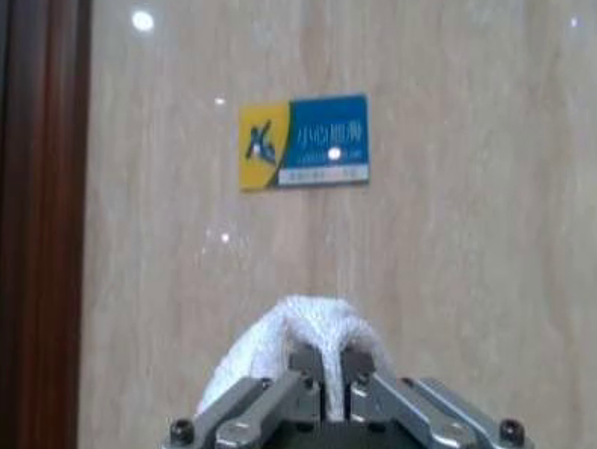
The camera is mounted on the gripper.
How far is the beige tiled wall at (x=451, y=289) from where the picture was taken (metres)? 0.428 metres.
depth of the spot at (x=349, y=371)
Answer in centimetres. 19.5 centimetres.
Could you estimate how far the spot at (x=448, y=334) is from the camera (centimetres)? 42.5 centimetres.
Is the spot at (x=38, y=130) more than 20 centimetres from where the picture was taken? Yes.
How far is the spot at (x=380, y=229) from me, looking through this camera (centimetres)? 44.3 centimetres.
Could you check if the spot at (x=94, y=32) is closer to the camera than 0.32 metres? No.
